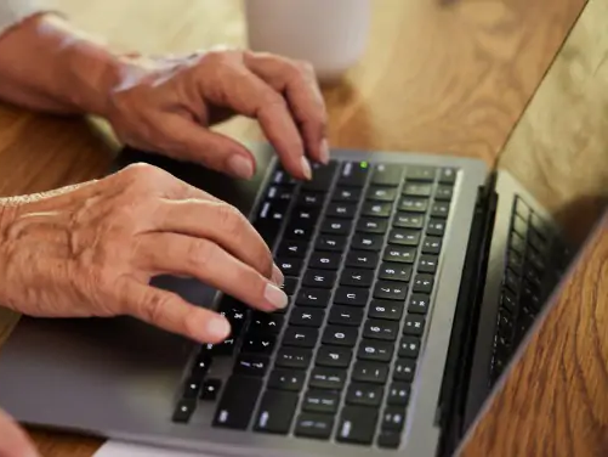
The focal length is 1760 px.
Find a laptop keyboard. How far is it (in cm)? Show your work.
Location: (333, 306)
Edges: (267, 433), (408, 165)
Span in the image = √((408 − 267)² + (433 − 165)²) = 303 px
True span ≈ 19.5 cm
Depth = focal length × true span / span in the image = 1760 × 19.5 / 303 = 113.3 cm
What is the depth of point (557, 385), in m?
1.159
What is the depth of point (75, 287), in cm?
114.0
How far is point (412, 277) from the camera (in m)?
1.171
